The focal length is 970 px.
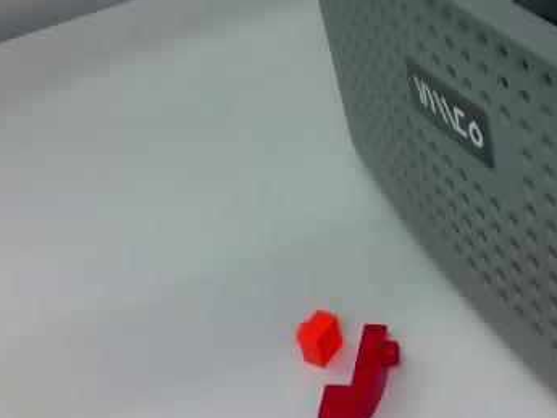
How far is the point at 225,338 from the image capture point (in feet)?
1.36

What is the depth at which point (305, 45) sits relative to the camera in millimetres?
595

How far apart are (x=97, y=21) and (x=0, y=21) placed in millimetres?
82

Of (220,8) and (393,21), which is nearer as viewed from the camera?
(393,21)

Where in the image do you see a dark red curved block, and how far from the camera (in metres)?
[354, 392], 0.356 metres

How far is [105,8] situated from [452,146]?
46.8 cm

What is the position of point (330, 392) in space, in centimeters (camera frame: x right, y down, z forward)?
(1.9, 6.7, 35.8)

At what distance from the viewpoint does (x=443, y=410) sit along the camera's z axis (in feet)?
1.18

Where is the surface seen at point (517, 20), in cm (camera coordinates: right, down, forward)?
(6.1, -4.9, 24.9)

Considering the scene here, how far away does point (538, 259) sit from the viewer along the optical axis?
0.30 meters

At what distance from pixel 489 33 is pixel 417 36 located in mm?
55

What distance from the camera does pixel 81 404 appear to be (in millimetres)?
403

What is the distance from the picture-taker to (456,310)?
39.5 cm

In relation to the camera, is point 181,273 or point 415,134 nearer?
point 415,134

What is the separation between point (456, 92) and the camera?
30.8cm

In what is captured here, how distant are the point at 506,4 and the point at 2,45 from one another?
51.0cm

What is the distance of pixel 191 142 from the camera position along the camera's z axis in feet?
1.77

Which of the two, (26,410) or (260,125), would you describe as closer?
(26,410)
